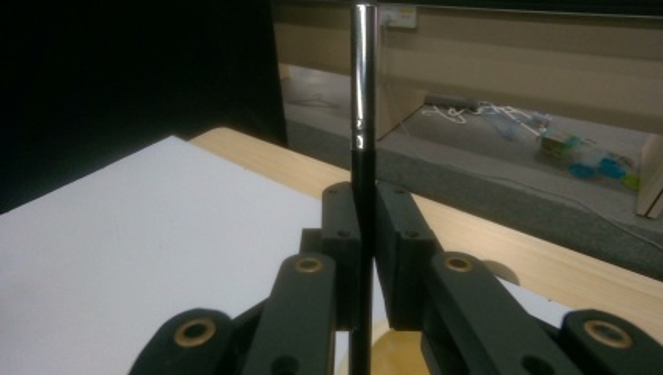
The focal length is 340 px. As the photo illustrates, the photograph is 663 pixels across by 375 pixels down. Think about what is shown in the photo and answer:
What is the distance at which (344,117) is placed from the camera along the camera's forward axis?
2.205 meters

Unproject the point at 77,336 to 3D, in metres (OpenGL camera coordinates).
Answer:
(-0.226, -0.134, -0.301)

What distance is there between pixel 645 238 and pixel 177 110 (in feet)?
5.504

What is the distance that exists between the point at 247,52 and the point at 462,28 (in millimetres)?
855

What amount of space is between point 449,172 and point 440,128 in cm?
44.1

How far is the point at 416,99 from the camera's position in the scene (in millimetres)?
2112

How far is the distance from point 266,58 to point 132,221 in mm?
1025

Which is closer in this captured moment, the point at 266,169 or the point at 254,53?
the point at 266,169

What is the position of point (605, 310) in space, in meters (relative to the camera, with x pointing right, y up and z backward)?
(0.252, -0.113, -0.310)

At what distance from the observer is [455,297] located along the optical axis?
2.37 inches

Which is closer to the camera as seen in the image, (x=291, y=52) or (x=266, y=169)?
(x=266, y=169)

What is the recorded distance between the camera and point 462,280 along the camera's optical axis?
66 mm

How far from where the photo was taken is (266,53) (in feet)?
4.239

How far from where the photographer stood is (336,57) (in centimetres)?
181.9

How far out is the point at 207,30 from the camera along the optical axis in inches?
41.52

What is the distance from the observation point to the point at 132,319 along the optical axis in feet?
1.019

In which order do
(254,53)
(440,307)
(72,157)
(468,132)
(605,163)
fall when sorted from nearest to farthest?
(440,307) < (72,157) < (254,53) < (605,163) < (468,132)

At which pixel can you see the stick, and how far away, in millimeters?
(360, 194), 98 millimeters
